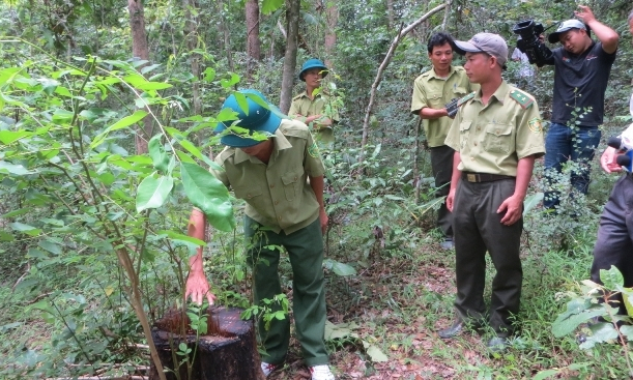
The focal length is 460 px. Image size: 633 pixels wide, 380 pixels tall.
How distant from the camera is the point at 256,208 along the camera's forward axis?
282cm

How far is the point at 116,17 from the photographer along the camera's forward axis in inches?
307

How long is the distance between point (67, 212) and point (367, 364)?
1.96 m

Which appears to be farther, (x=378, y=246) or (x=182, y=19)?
(x=182, y=19)

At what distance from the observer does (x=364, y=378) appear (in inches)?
115

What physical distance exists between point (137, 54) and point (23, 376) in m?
3.18

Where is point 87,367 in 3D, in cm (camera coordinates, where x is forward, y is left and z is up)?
(255, 127, -98)

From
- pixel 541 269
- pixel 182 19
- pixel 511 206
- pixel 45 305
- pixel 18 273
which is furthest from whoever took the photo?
pixel 182 19

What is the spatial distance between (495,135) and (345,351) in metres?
1.74

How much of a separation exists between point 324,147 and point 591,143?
93.3 inches

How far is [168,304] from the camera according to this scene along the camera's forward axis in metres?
2.88

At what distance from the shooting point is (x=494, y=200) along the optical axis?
2.85m

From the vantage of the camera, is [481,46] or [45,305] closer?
[45,305]

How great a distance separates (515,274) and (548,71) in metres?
5.20

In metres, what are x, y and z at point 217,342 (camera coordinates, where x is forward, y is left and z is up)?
(2.37, 0.51, -0.78)

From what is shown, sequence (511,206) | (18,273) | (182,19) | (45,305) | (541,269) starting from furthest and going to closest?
1. (182,19)
2. (18,273)
3. (541,269)
4. (511,206)
5. (45,305)

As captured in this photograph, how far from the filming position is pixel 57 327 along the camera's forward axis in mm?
3359

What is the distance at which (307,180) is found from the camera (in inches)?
117

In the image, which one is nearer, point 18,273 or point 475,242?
point 475,242

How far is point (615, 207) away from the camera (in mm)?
2605

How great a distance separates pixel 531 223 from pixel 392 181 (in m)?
1.23

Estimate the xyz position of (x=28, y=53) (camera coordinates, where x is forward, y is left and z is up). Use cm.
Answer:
(457, 286, 136)

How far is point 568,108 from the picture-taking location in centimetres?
416
